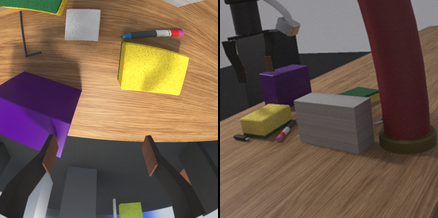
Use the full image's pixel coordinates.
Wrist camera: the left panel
The distance between the lens and the block near column 82, row 24 is 4.4 in.
Given point column 185, row 78 and the pen near column 153, row 34, the farther one from the lens is point column 185, row 78.
The camera is separated from the sponge near column 151, row 69 by 5.5 in.
The hex key near column 24, row 40 sits 5.4 in from the camera.
